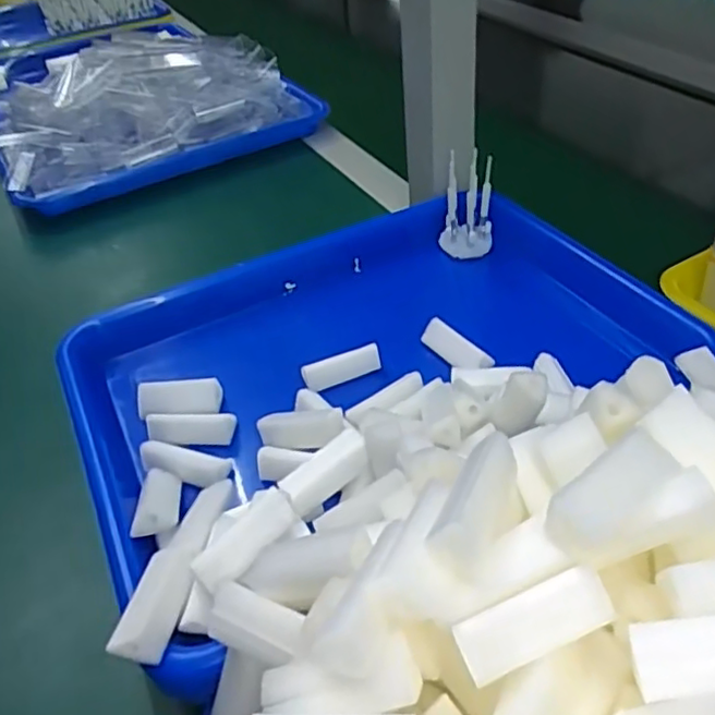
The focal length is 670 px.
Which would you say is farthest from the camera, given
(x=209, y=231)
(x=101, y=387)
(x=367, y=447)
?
(x=209, y=231)

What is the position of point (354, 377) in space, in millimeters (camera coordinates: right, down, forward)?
(-1, 11, 409)

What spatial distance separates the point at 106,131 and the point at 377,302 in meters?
0.38

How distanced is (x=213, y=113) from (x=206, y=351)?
0.36 metres

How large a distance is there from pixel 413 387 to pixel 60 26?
1.00m

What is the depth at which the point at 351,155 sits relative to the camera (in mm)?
748

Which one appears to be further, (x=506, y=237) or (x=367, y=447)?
(x=506, y=237)

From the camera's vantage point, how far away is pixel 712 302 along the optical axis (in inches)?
18.67

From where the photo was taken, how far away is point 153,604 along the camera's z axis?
0.931 ft

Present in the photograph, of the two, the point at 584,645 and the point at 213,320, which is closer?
the point at 584,645

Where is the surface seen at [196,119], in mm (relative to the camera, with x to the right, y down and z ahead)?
(-171, -253, 703)

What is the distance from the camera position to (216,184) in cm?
69.3

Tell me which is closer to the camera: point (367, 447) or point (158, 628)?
point (158, 628)

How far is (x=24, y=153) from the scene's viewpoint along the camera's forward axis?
674mm

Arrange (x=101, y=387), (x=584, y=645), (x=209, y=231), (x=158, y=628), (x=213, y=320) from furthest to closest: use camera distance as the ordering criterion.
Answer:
(x=209, y=231), (x=213, y=320), (x=101, y=387), (x=158, y=628), (x=584, y=645)

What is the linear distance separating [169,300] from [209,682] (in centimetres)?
25.0

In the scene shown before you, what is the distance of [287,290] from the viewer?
0.48 m

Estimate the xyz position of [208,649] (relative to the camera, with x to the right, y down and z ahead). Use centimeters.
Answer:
(-5.8, 11.3, 27.7)

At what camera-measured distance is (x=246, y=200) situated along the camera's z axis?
26.23 inches

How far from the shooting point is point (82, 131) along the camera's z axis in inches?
27.36

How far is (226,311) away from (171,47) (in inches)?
17.79

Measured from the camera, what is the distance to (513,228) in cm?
48.4

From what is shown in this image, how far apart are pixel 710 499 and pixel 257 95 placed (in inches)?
26.51
